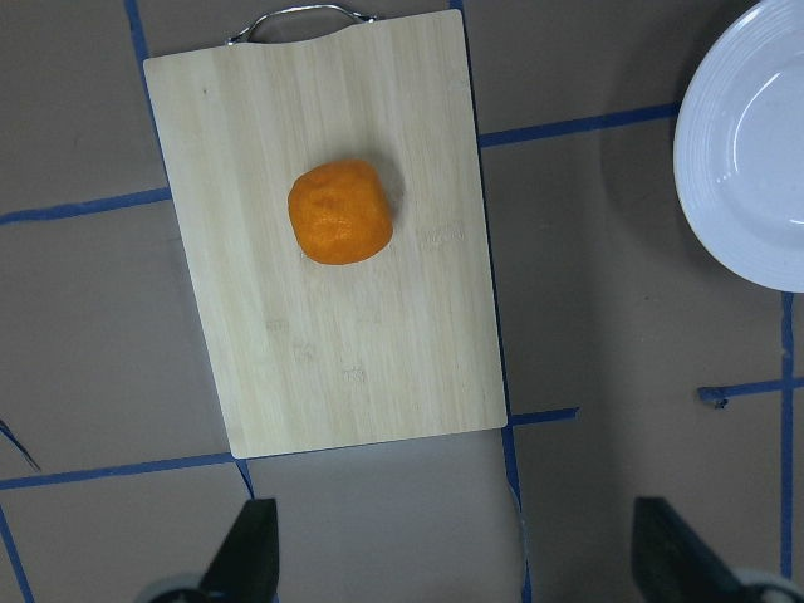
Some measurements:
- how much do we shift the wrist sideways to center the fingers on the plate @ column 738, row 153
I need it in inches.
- right: 9.3 in
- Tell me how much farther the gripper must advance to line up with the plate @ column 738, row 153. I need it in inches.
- approximately 11.7 in
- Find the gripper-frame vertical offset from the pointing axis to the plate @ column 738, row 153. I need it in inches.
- up: 5.4 in
